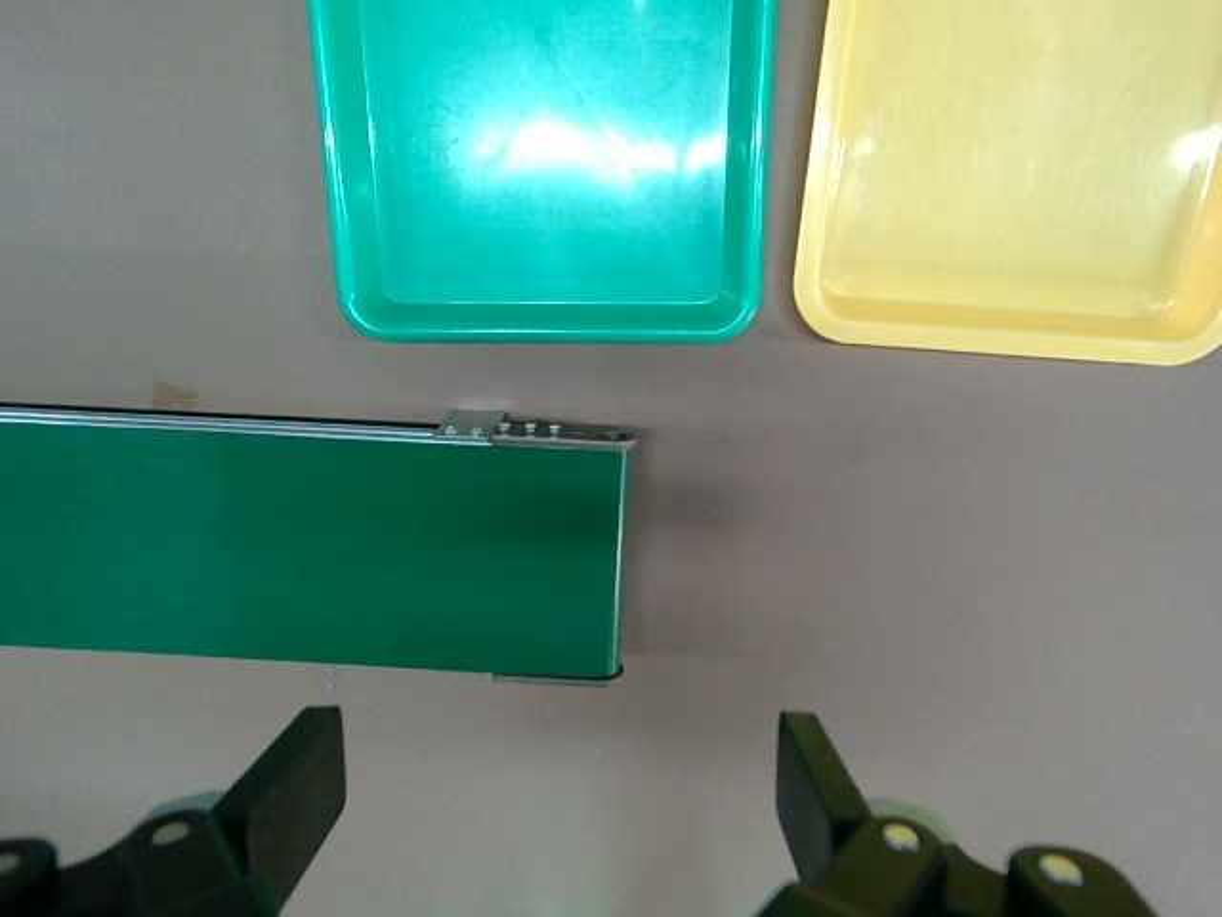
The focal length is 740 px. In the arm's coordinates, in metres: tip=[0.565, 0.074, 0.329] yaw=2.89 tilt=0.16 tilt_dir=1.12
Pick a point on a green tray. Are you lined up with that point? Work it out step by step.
Green tray: at (545, 163)
Where the gripper would land: (606, 439)
Gap right in the picture ≈ -0.035 m
Gap up in the picture ≈ 0.155 m
Picture right, in the arm's axes = (cos(yaw), sin(yaw)) = (cos(2.89), sin(2.89)) = (-0.969, 0.249)
Picture up, in the arm's axes = (-sin(yaw), cos(yaw)) = (-0.249, -0.969)
Move = gap right × picture right + gap up × picture up = -0.035 × (-0.969, 0.249) + 0.155 × (-0.249, -0.969) = (-0.005, -0.159) m
Target = tip + move = (0.565, 0.074) + (-0.005, -0.159) = (0.560, -0.085) m
Length of the move = √((-0.005)² + (-0.159)²) = 0.159 m
Lined up (within 0.02 m)? 0.159 ≥ 0.02, so no
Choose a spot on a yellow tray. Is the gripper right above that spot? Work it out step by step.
Yellow tray: at (1016, 186)
Where the gripper would land: (606, 439)
Gap right in the picture ≈ 0.243 m
Gap up in the picture ≈ 0.138 m
Picture right, in the arm's axes = (cos(yaw), sin(yaw)) = (cos(2.89), sin(2.89)) = (-0.969, 0.249)
Picture up, in the arm's axes = (-sin(yaw), cos(yaw)) = (-0.249, -0.969)
Move = gap right × picture right + gap up × picture up = 0.243 × (-0.969, 0.249) + 0.138 × (-0.249, -0.969) = (-0.270, -0.073) m
Target = tip + move = (0.565, 0.074) + (-0.270, -0.073) = (0.295, 0.001) m
Length of the move = √((-0.270)² + (-0.073)²) = 0.280 m
Lined up (within 0.02 m)? 0.280 ≥ 0.02, so no
